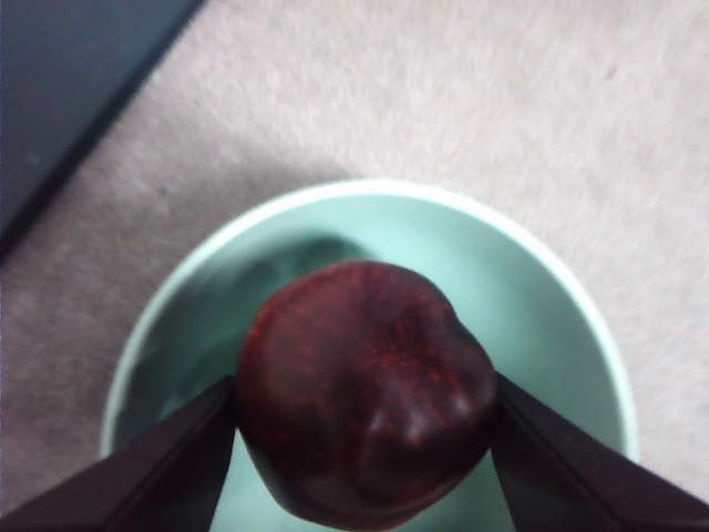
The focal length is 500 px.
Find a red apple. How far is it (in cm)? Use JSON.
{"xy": [368, 388], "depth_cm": 9.6}
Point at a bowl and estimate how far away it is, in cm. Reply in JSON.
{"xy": [540, 327], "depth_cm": 13.7}
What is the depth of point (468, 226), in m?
0.132
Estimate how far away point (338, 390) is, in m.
0.097
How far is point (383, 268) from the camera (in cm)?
11.2
